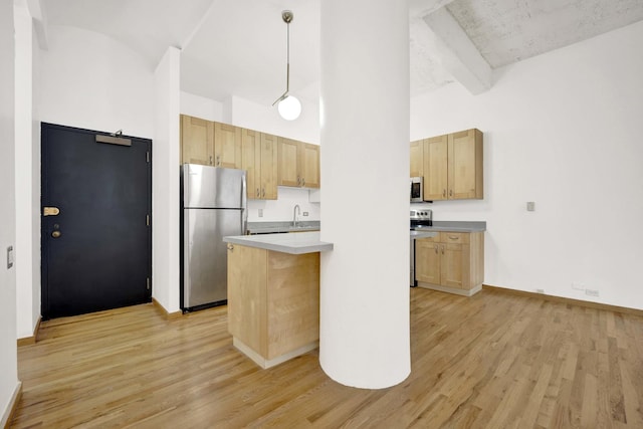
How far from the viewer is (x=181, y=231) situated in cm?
325

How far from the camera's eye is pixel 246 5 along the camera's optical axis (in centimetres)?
265

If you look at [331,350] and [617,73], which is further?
[617,73]

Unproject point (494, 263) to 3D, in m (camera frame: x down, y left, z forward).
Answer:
(0.71, -2.50, 4.14)

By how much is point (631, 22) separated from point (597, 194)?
6.21 feet

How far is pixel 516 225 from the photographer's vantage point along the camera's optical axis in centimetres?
394

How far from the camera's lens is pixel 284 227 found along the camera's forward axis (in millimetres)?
4953

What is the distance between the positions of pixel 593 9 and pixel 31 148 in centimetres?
555

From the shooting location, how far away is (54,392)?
69.1 inches

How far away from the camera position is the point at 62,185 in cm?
309

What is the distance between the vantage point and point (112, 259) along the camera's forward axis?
337 centimetres

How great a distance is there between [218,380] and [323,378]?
69cm

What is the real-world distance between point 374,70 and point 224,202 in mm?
2446

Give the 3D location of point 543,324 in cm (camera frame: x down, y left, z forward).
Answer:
(109, -220, 285)

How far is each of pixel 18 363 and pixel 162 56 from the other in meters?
3.31

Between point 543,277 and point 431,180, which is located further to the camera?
point 431,180

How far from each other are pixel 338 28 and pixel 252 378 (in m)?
2.33

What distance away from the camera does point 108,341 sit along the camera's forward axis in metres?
2.49

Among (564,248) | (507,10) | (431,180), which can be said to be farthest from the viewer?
(431,180)

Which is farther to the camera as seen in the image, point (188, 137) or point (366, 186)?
point (188, 137)

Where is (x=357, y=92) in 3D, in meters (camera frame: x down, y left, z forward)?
(-0.75, -0.22, 1.76)

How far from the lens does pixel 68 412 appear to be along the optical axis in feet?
5.17

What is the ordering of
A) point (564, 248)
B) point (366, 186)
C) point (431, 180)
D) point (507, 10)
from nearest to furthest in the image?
point (366, 186), point (507, 10), point (564, 248), point (431, 180)
